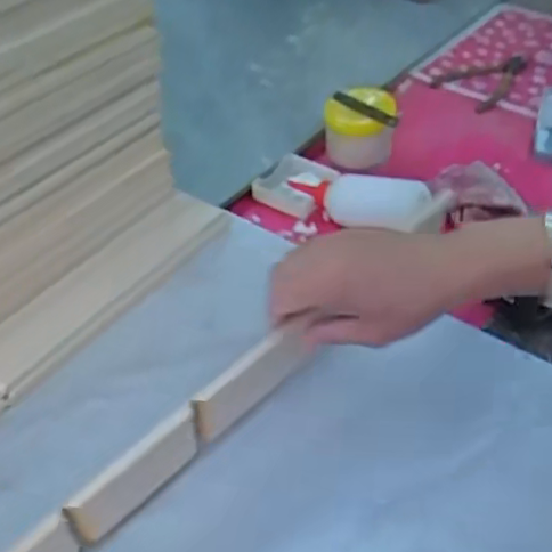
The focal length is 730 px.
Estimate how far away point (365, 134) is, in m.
0.789
